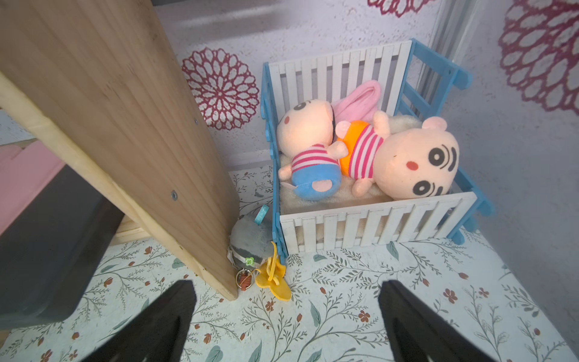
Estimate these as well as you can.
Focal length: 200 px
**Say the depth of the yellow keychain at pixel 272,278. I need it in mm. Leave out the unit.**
307

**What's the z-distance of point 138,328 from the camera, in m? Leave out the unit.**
0.066

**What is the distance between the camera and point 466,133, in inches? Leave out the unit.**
15.4

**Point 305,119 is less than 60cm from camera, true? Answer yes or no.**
yes

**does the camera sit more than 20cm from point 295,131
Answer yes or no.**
yes

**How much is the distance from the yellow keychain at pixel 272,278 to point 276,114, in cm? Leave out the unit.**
30.8

